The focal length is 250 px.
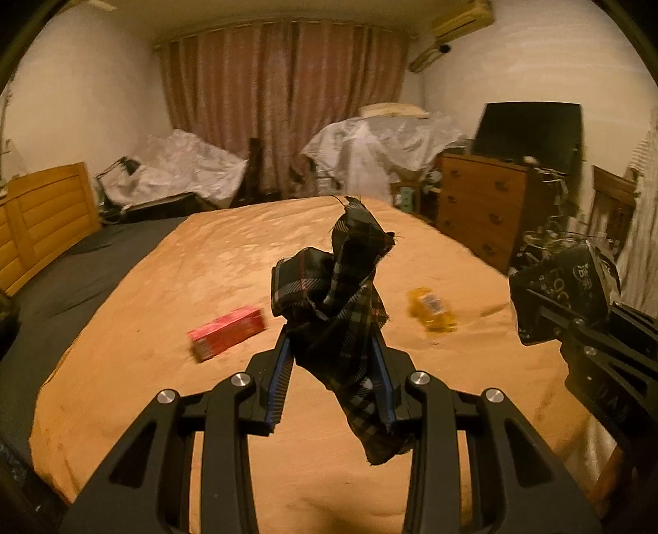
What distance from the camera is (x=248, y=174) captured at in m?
2.11

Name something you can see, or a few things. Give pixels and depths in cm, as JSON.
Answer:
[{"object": "red carton", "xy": [226, 333], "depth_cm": 37.6}, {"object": "yellow packet", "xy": [432, 308], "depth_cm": 40.8}, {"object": "plaid cloth scrap", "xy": [337, 304], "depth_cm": 9.9}]

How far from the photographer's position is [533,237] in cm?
96.2

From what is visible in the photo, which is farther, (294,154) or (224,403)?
(294,154)

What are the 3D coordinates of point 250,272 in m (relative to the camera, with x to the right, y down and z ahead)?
(-0.217, 0.002, 0.636)

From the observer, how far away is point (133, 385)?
28.3 cm

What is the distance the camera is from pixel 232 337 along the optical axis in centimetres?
38.3

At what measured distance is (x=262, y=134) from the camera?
2189 mm

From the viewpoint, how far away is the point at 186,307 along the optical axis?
491mm

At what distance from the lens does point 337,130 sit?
6.815ft

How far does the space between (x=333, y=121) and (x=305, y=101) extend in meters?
0.37

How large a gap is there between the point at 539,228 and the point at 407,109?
1.79 m

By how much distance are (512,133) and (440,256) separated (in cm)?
134.1

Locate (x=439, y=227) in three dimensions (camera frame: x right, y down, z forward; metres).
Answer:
(0.815, -0.341, 1.814)

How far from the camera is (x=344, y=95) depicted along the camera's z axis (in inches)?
86.57

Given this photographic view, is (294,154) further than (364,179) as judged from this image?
Yes

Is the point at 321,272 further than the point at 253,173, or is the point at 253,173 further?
the point at 253,173

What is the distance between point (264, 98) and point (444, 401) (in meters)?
2.72
